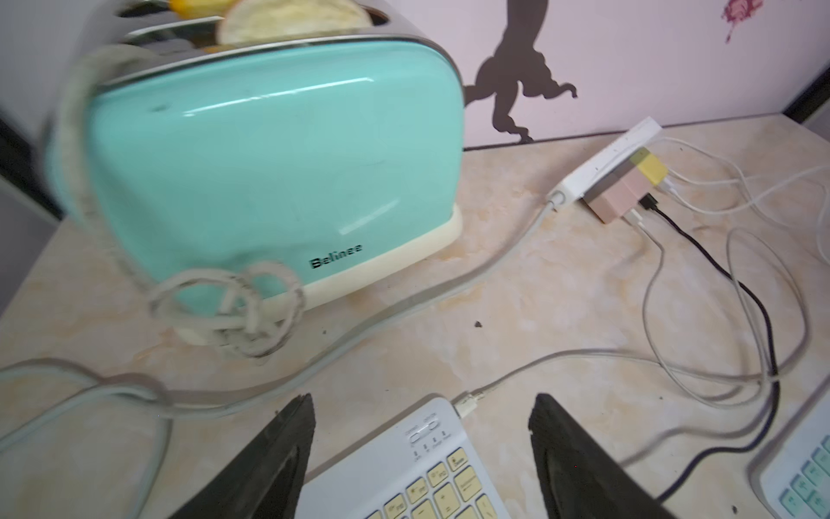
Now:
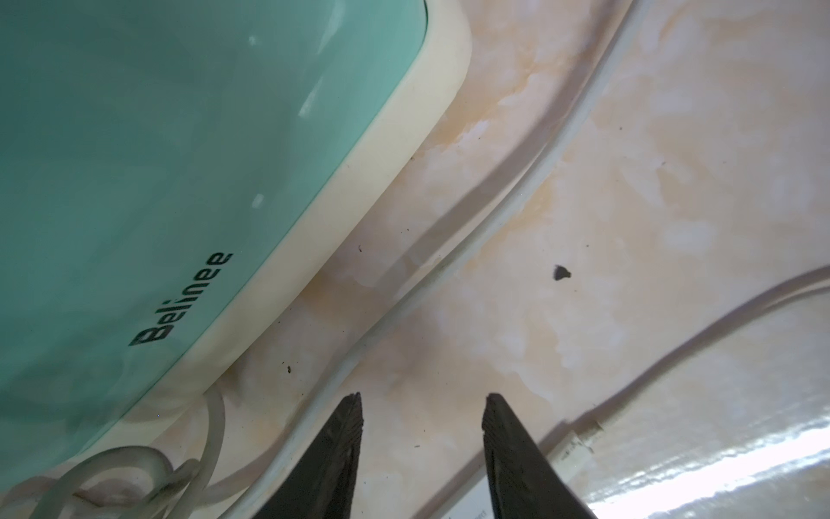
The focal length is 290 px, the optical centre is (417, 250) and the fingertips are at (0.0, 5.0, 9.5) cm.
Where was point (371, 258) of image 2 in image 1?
[393, 293]
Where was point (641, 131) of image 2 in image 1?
[516, 283]
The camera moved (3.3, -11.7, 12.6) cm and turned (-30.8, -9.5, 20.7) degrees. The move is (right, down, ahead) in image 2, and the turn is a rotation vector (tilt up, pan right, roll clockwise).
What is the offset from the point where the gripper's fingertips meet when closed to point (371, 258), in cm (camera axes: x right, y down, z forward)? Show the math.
Match in image 1: (393, 293)
Lens distortion: small
Corrected for the turn = (393, 293) rotated by (30.8, 9.5, -20.7) degrees = (429, 131)
Parallax in y = 131 - 258 = -127 px
Pixels from centre = 131 - 250 = -119 px
Depth = (focal length · move down - pixels from centre · move ahead) / parallax = (290 · (-11.7) - (-119) · 12.6) / (-127) = (-3393 - (-1499.4)) / (-127) = -1893.6 / (-127) = 14.9 cm
Right of the camera = (x - centre x) · depth / focal length = (371 - 417) · 14.9 / 290 = -2.4 cm
Down from the camera = (y - centre y) · depth / focal length = (258 - 250) · 14.9 / 290 = 0.4 cm
From the fingertips = (right, down, depth) - fingertips = (-2.4, 0.4, 14.9) - (0.0, 5.0, 9.5) = (-2.4, -4.6, 5.4) cm
Between the fingers? no
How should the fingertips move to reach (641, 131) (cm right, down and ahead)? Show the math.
Match in image 1: (516, 283)
Lens distortion: small
Corrected for the turn = (516, 283) rotated by (30.8, 9.5, -20.7) degrees = (566, 60)
Parallax in x = 566 - 641 = -75 px
Pixels from centre = 566 - 417 = 149 px
Depth = (focal length · move right - pixels from centre · move ahead) / parallax = (290 · 3.3 - 149 · 12.6) / (-75) = (957 - 1877.4) / (-75) = -920.4 / (-75) = 12.3 cm
Right of the camera ≈ 9.5 cm
Down from the camera ≈ -4.7 cm
From the fingertips = (right, down, depth) - fingertips = (9.5, -4.7, 12.3) - (0.0, 5.0, 9.5) = (9.5, -9.7, 2.8) cm
Between the fingers? no
